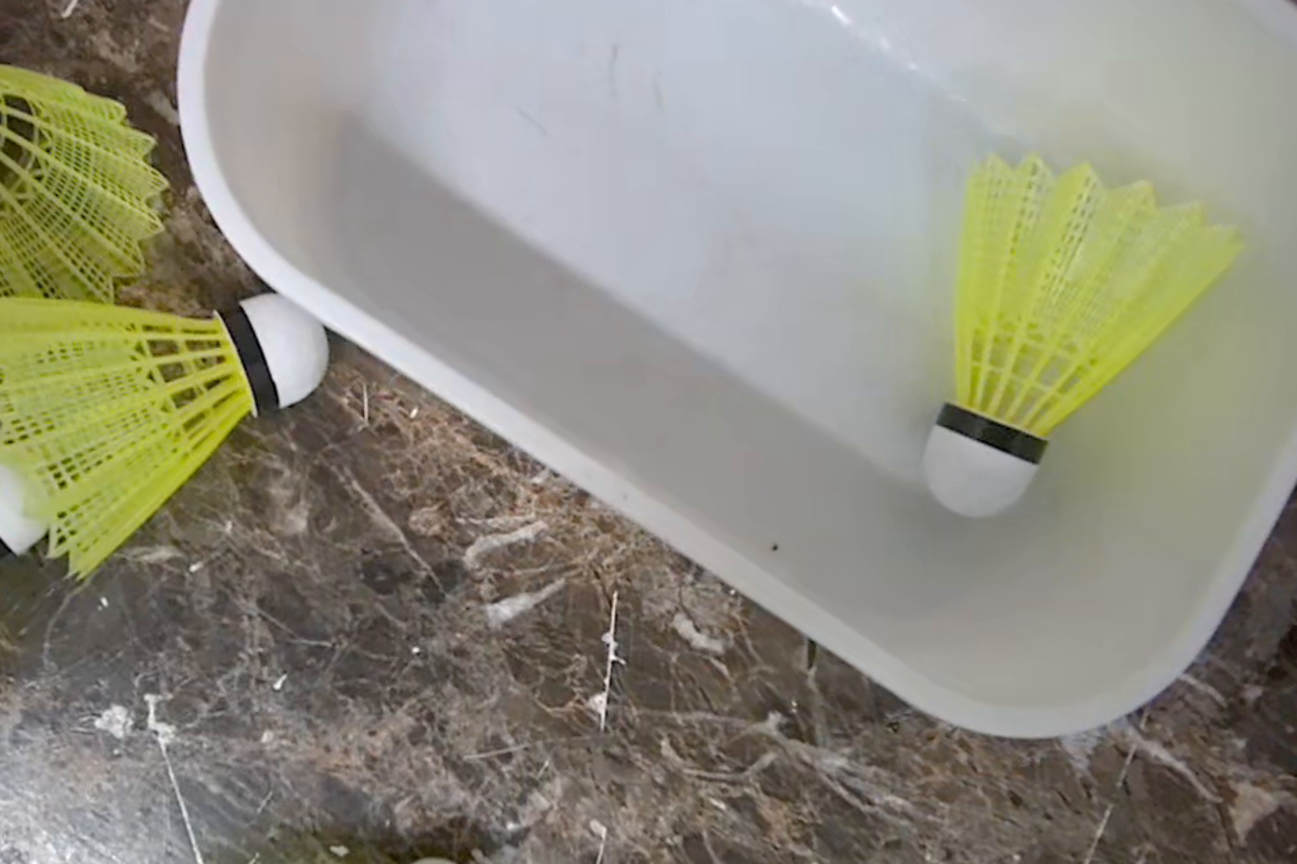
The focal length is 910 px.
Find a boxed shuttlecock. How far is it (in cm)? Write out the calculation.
Pixel: (1057, 304)
Edges: (959, 248), (1108, 385)
Span in pixels = √((1108 − 959)² + (385 − 248)²) = 202 px
Actual span ≈ 4.7 cm
Depth = focal length × actual span ÷ span in pixels = 910 × 4.7 ÷ 202 = 21.2 cm
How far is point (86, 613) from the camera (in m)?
0.246
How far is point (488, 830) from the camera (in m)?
0.248
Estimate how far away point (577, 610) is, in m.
0.251
